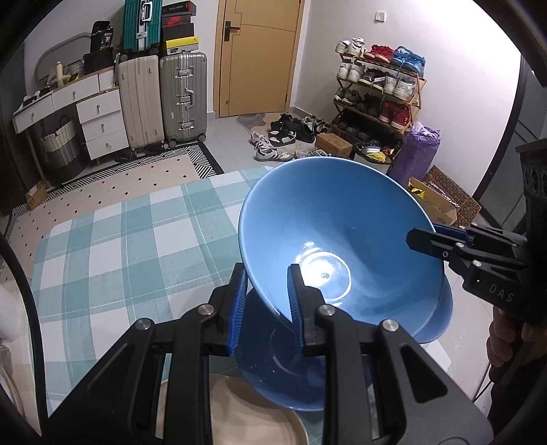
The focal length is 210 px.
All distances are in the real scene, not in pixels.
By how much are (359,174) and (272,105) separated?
3.490 m

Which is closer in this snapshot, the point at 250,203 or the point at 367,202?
the point at 250,203

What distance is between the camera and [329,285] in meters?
0.191

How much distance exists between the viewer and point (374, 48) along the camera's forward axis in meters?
1.447

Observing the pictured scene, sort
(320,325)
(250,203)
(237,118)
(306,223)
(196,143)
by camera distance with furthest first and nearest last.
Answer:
(237,118) → (196,143) → (306,223) → (250,203) → (320,325)

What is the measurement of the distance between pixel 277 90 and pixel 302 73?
0.558 metres

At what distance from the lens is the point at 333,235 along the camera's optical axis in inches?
8.24

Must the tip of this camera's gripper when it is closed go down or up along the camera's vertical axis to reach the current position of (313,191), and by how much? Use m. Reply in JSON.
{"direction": "up", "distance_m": 0.056}

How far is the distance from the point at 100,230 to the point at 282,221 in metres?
0.554

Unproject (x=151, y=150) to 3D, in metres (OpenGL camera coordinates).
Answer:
(-1.242, 0.669, -1.941)

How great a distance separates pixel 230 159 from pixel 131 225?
1.519m

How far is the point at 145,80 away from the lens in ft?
4.654

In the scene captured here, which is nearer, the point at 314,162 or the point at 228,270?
the point at 314,162

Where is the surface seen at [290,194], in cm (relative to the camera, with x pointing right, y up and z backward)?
(2.3, 1.7, -19.7)

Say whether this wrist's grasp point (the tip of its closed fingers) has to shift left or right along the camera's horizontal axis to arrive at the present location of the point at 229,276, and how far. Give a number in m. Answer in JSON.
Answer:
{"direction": "left", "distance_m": 0.077}

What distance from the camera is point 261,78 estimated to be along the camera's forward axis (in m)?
2.785

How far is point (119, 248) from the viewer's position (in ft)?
1.405

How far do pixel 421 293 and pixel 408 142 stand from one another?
6.108 feet

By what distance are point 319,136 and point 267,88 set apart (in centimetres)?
161.7

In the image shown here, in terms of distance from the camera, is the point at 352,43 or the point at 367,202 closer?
the point at 367,202

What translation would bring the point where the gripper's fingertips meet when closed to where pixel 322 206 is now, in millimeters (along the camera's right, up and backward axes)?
(58, 41, -80)

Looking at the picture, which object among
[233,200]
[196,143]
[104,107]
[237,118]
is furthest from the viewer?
[237,118]

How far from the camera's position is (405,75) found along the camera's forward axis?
1.345 m

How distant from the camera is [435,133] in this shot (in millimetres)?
1366

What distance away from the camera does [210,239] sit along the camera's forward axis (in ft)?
1.615

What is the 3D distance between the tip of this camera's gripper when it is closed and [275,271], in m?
0.040

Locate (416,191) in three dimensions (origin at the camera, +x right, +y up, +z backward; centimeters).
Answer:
(106.9, 14.6, -119.6)
